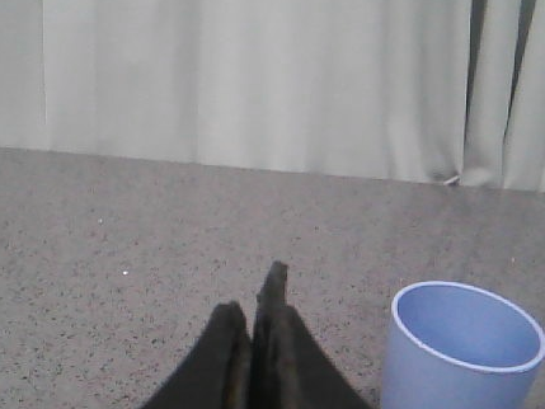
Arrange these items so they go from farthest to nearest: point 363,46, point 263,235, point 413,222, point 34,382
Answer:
point 363,46 → point 413,222 → point 263,235 → point 34,382

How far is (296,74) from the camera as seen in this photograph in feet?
2.491

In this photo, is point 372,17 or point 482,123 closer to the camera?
point 372,17

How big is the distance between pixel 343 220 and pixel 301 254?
0.102 m

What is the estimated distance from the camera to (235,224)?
2.124 feet

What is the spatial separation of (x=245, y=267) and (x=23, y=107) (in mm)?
379

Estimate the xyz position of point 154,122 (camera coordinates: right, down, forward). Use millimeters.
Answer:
(-147, -102, 771)

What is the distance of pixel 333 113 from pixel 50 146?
357 millimetres

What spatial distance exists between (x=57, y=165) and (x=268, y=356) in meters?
0.693

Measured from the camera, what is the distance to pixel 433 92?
77.6 cm

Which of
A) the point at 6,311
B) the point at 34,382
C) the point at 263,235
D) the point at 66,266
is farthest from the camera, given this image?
the point at 263,235

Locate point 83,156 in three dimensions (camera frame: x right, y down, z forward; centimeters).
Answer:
(-23.6, -5.9, 77.5)

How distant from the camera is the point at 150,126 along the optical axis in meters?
0.773

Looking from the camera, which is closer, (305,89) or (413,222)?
(413,222)

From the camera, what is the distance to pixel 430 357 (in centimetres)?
30.5

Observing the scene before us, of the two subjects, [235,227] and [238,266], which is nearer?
[238,266]

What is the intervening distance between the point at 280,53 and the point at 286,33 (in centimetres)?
2.5

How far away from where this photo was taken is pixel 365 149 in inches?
31.67

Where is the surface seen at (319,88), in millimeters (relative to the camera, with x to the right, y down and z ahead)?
(57, -142, 763)

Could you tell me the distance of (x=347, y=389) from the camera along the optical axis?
0.084m

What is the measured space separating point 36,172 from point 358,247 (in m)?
0.377

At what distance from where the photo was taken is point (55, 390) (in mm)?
402

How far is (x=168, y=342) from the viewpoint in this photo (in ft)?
1.500
